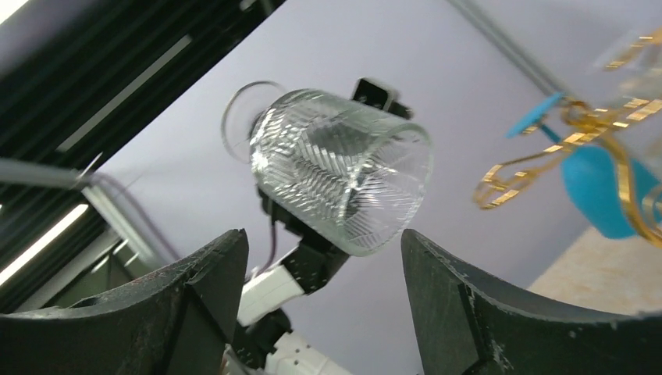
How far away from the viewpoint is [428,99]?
2.795 feet

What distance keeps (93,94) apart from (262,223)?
1922 millimetres

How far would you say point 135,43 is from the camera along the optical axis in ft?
6.693

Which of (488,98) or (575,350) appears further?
(488,98)

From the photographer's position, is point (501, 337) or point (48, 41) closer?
point (501, 337)

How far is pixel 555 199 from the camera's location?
2.704ft

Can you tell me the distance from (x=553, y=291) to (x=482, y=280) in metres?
0.750

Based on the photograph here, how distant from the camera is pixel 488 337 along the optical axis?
6.8 cm

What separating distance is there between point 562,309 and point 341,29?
91.7 cm

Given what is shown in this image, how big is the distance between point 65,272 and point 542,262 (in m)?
4.290

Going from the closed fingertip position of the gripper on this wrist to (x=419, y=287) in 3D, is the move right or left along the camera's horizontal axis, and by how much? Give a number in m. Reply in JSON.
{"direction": "right", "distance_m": 0.035}

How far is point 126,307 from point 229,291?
55 millimetres

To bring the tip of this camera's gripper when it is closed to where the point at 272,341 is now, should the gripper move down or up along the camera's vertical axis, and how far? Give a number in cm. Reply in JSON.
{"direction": "down", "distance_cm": 22.8}

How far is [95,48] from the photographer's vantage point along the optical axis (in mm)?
1884

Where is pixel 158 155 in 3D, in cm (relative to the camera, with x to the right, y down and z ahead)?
(-44.7, -9.0, 86.8)

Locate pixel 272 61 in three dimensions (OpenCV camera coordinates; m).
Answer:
(-0.151, -0.333, 0.873)

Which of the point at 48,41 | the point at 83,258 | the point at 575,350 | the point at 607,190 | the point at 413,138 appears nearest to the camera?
the point at 575,350

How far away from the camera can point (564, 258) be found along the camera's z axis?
75.0 centimetres

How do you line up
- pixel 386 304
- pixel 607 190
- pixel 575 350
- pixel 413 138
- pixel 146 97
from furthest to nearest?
pixel 146 97
pixel 386 304
pixel 607 190
pixel 413 138
pixel 575 350

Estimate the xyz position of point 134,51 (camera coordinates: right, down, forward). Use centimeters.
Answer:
(-121.7, -85.7, 206.7)

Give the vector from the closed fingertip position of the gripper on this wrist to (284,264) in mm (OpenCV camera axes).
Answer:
(-57, 77, 292)

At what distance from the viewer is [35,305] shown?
3465 millimetres

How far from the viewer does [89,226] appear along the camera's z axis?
3.283m

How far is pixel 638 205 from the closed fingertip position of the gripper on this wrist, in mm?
295

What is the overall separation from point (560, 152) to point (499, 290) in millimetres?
276

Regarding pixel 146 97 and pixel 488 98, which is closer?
pixel 488 98

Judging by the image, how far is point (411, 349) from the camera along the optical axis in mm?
813
